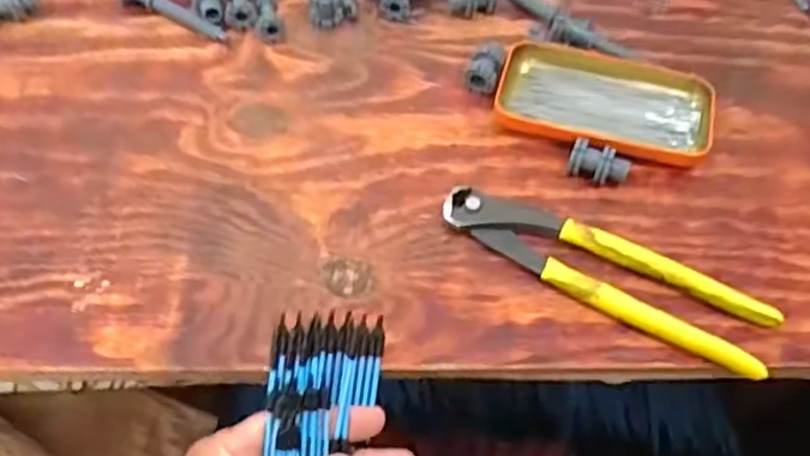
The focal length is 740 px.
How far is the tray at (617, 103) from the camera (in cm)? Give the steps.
Opposite edges: (498, 79), (713, 126)
Actual size across the view: about 15.3 cm
Size in pixels = sqrt((713 - 498)^2 + (126 - 79)^2) = 220 px
Distance = focal length * actual size / size in pixels = 740 * 15.3 / 220 = 51.5 cm
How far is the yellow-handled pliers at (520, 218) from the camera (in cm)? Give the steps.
Opposite edges: (442, 215), (766, 366)
Actual size across the view: about 21.2 cm
Size in pixels = sqrt((766 - 442)^2 + (366 - 215)^2) = 357 px
Distance = focal length * actual size / size in pixels = 740 * 21.2 / 357 = 43.9 cm
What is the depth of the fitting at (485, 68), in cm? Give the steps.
Opposite edges: (493, 42), (475, 92)
Actual size across the view: about 3.8 cm
Size in pixels = sqrt((493 - 475)^2 + (92 - 42)^2) = 53 px
Distance = focal length * actual size / size in pixels = 740 * 3.8 / 53 = 53.1 cm
